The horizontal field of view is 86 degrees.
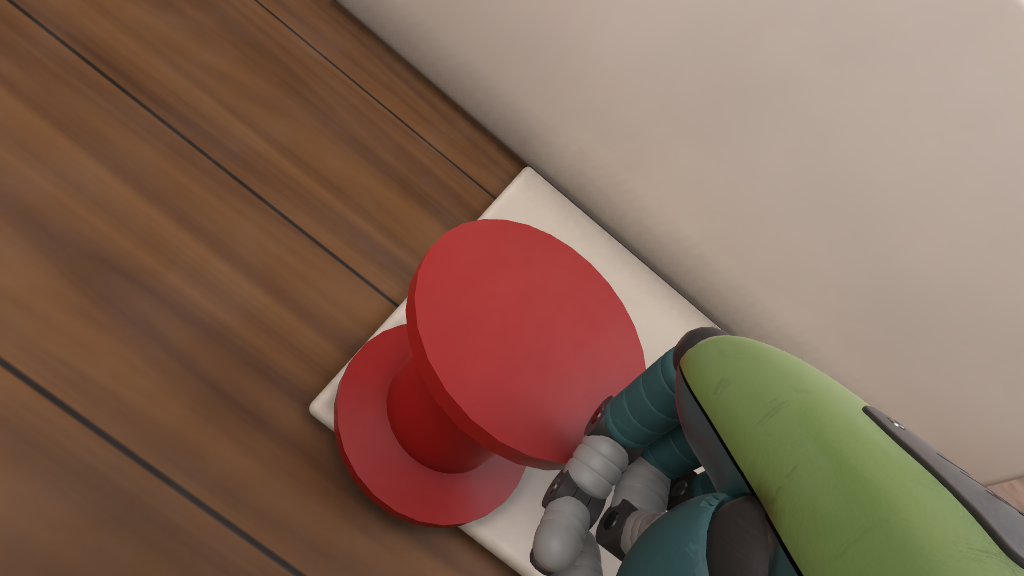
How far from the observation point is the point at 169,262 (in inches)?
9.75

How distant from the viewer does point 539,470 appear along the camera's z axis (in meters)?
0.281

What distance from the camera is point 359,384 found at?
246 mm

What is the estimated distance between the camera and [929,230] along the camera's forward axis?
343 millimetres

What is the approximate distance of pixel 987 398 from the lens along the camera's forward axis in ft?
1.283

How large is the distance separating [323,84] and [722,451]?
1.155ft

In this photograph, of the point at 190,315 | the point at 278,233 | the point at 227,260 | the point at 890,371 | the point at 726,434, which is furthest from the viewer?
the point at 890,371

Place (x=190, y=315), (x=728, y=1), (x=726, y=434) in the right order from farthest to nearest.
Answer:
(x=728, y=1), (x=190, y=315), (x=726, y=434)

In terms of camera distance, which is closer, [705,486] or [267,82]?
[705,486]

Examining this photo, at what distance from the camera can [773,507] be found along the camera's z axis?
0.274 ft

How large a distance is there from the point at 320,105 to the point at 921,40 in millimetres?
347

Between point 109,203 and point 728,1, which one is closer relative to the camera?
point 109,203

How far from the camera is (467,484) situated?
0.245 m

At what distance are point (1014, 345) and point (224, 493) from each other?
1.547 feet

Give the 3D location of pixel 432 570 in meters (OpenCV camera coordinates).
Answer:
(-0.034, 0.122, 0.235)

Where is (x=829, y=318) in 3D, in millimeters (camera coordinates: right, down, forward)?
(235, 23, 404)

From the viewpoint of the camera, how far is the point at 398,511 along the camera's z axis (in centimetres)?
22.7

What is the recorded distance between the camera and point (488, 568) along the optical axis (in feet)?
0.815

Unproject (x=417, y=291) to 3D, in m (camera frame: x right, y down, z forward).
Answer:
(-0.031, 0.001, 0.181)

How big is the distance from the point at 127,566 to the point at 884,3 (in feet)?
1.382

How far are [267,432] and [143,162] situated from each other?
0.489 ft

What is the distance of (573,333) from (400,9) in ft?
1.013

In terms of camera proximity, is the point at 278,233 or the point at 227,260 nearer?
the point at 227,260
